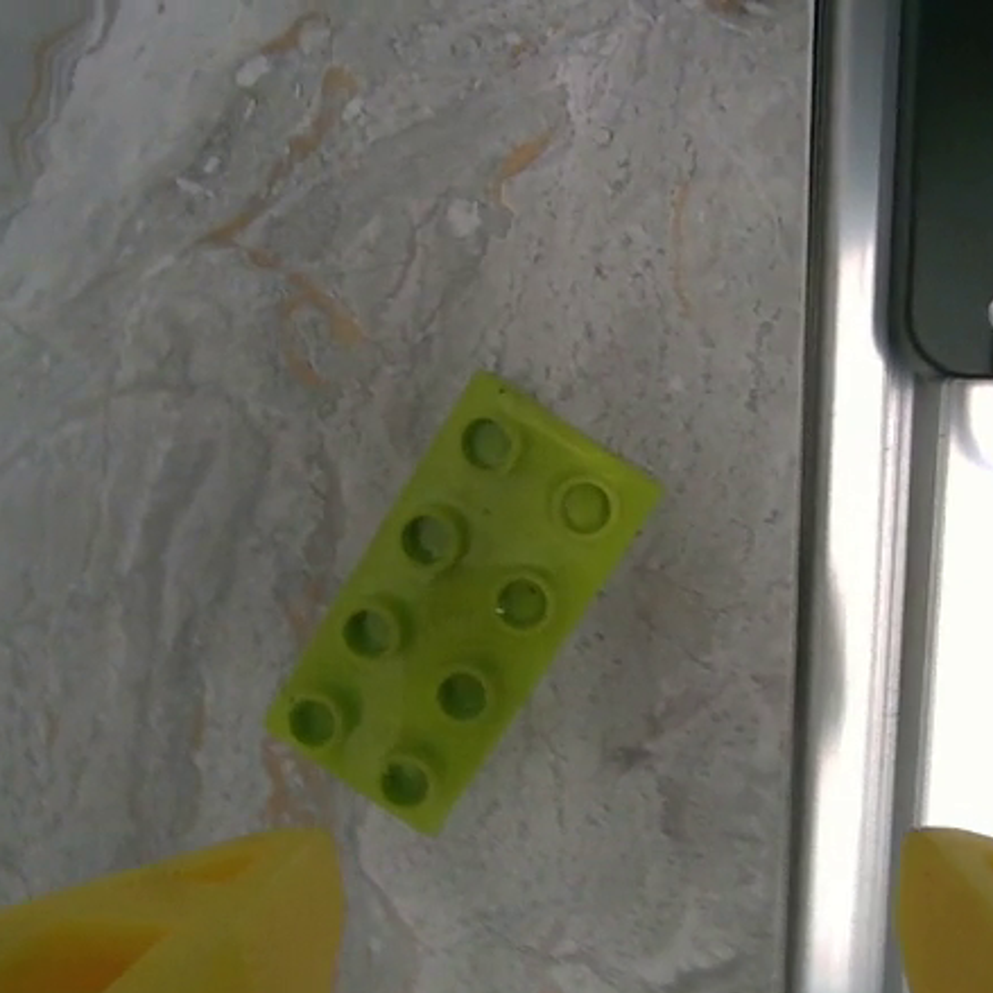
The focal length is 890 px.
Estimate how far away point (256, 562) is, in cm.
15.0
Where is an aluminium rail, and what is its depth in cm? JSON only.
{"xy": [853, 566], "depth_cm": 14.4}
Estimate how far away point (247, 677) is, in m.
0.15
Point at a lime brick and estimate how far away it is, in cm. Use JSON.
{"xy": [464, 593], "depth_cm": 12.9}
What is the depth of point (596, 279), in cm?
14.0
